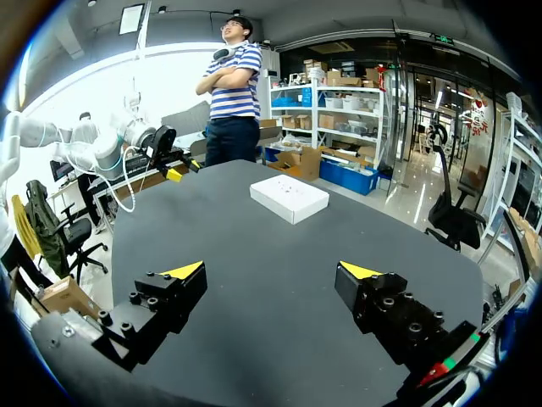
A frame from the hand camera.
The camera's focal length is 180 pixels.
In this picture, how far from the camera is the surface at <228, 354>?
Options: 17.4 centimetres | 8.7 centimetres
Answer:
17.4 centimetres
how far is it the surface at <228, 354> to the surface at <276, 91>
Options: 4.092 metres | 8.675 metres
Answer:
4.092 metres
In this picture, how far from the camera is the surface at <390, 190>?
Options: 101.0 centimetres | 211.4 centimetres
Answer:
211.4 centimetres
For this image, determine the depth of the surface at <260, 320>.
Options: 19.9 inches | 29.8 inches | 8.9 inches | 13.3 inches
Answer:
8.9 inches
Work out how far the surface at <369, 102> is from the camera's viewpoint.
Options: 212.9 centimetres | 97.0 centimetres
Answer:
212.9 centimetres
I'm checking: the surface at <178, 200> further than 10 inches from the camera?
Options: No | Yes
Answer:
Yes
